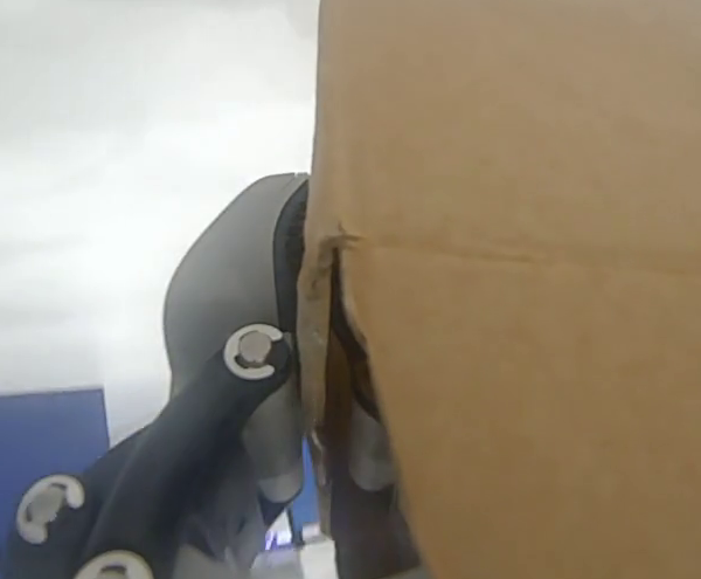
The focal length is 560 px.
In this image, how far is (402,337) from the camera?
0.226 ft

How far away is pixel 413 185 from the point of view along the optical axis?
0.081m

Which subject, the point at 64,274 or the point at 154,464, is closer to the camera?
the point at 154,464

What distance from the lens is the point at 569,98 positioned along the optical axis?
9.6 centimetres

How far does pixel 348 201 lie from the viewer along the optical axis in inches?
3.09

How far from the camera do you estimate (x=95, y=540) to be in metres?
0.068

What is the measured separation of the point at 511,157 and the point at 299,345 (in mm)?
43

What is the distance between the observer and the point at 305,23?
17.9cm

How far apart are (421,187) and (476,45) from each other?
39 millimetres

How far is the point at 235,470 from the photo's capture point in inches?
3.26

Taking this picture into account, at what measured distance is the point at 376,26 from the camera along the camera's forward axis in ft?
0.336

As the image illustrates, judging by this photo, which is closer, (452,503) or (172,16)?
(452,503)

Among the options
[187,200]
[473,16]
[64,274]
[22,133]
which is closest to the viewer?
[473,16]

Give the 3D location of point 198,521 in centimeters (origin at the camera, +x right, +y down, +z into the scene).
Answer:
(-2.0, 3.0, 7.4)

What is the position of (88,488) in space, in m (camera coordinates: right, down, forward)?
(-0.035, 0.026, 0.075)

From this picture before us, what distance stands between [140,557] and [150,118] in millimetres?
177

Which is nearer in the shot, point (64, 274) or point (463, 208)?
point (463, 208)

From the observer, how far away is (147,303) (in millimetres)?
394

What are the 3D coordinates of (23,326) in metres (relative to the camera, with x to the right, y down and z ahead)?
(-0.222, 0.026, 0.373)

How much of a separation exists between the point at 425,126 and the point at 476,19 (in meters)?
0.036

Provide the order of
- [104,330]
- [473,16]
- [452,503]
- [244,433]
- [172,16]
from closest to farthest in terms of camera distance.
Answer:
1. [452,503]
2. [244,433]
3. [473,16]
4. [172,16]
5. [104,330]

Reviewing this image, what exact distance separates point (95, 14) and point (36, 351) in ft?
1.139
